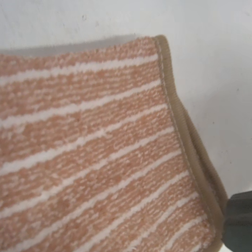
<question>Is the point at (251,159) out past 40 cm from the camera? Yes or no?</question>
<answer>No</answer>
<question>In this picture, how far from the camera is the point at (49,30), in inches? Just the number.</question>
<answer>5.5</answer>
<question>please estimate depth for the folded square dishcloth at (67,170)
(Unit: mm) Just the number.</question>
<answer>105</answer>
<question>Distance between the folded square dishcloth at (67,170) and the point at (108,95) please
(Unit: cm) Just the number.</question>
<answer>4.5</answer>
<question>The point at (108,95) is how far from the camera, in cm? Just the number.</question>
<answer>12.9</answer>
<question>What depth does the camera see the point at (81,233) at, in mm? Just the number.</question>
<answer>102</answer>
